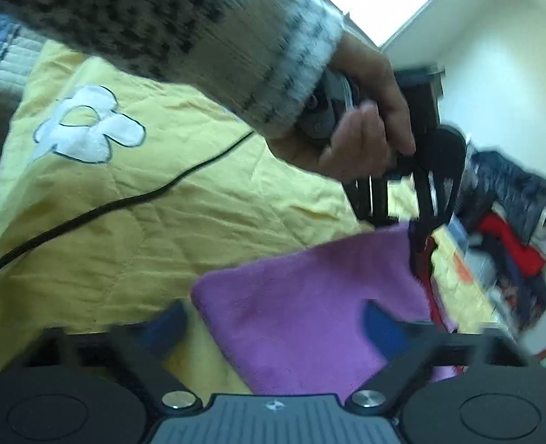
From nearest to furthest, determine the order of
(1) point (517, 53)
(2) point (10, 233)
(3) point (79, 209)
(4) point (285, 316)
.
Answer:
1. (2) point (10, 233)
2. (3) point (79, 209)
3. (4) point (285, 316)
4. (1) point (517, 53)

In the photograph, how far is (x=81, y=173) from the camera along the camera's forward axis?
0.531ft

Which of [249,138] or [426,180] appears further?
[249,138]

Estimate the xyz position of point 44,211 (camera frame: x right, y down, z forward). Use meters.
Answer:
(-0.114, -0.006, 0.133)

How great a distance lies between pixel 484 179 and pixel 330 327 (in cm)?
210.4

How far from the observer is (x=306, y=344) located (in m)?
0.17

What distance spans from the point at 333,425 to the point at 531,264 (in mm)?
2175

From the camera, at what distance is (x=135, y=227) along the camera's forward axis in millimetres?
166

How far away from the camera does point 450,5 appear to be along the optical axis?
219.6cm

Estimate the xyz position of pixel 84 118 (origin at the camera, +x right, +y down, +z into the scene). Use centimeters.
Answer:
(-13.3, -7.4, 19.4)

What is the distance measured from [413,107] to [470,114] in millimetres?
2860

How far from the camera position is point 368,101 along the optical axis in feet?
0.60

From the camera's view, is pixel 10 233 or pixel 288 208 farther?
pixel 288 208

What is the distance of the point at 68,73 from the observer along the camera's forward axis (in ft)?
0.81

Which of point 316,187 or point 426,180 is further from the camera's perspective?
point 316,187

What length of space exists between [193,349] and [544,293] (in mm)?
2388

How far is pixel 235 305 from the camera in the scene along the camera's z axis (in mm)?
166

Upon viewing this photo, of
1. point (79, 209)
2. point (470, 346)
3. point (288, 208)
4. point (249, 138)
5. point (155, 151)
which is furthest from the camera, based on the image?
point (249, 138)

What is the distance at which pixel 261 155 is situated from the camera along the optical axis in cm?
32.9

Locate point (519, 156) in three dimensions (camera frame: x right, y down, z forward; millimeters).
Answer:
(1971, -544, 2007)

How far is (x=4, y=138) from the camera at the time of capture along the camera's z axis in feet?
0.62

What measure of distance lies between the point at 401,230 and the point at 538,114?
278.3cm

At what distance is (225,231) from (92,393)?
16.5cm
